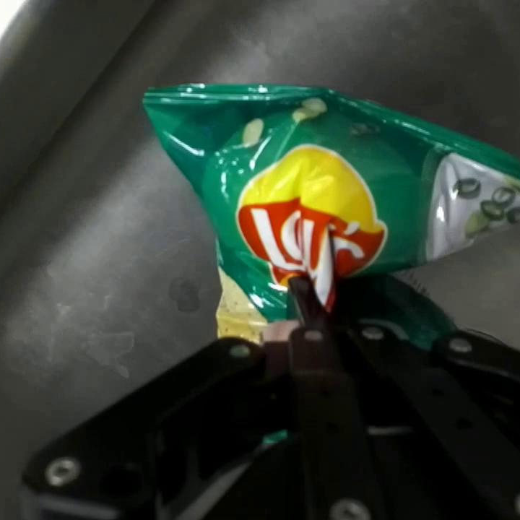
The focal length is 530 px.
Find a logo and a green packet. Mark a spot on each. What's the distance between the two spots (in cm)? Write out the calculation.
Logo: at (310, 226), depth: about 14.3 cm
Green packet: at (346, 190), depth: about 13.9 cm
Gap across the image: about 1.3 cm
Depth gap = 14.3 - 13.9 = 0.4 cm
Straight-line distance = sqrt(gap across the image^2 + depth gap^2) = sqrt(1.3^2 + 0.4^2) = 1.4 cm
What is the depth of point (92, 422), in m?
0.096
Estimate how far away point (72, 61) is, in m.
0.207
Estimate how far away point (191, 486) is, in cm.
10.6
